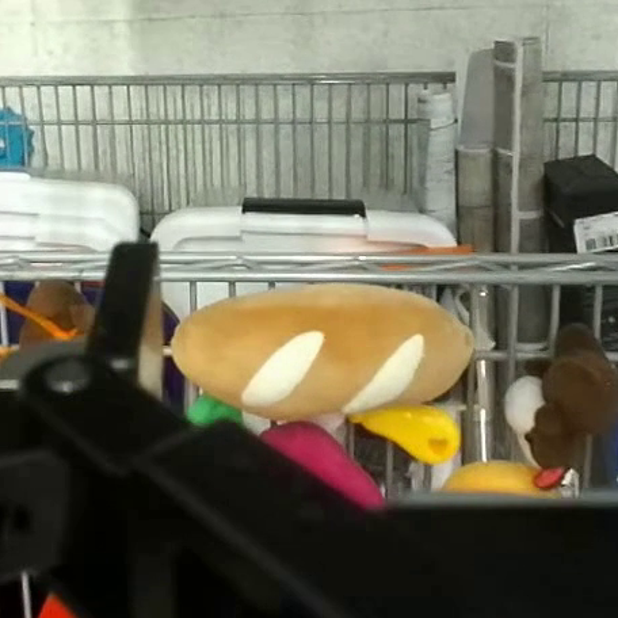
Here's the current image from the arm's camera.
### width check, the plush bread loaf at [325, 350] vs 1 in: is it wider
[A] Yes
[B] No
A

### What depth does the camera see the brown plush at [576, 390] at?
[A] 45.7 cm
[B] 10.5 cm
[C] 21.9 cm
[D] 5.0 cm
A

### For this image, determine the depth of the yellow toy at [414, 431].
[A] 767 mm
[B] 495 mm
B

